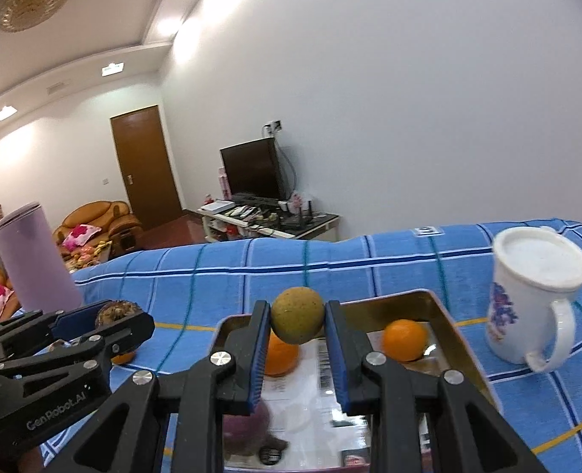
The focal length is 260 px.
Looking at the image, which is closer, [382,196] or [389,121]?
[389,121]

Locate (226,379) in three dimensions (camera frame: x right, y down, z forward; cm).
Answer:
(-2.0, 4.4, 7.1)

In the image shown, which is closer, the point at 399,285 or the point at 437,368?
the point at 437,368

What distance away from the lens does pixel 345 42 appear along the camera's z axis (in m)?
1.055

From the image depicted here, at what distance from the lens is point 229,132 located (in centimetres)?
228.3

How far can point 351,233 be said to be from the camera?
1.562 meters

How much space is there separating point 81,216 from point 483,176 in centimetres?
427.5

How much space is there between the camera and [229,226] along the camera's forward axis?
2180 mm

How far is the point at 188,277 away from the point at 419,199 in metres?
1.113

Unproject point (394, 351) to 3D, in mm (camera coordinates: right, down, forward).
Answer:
(85, 95, 190)

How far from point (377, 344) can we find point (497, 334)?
0.382 ft

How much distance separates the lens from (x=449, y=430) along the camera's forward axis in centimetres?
4.4

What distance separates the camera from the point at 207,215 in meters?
2.345

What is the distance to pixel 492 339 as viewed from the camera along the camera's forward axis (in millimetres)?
170

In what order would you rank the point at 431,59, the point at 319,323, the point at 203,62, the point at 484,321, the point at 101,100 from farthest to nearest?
the point at 101,100
the point at 203,62
the point at 431,59
the point at 484,321
the point at 319,323

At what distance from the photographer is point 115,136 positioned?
11.014 feet

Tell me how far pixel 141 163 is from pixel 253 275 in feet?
14.474

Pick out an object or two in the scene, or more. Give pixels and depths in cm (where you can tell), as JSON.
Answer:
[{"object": "tray", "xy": [437, 308], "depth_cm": 19.2}, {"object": "white lidded mug", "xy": [534, 284]}, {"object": "purple mangosteen", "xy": [249, 422], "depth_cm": 13.2}, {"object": "yellow-green round fruit", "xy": [297, 320], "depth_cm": 10.7}]
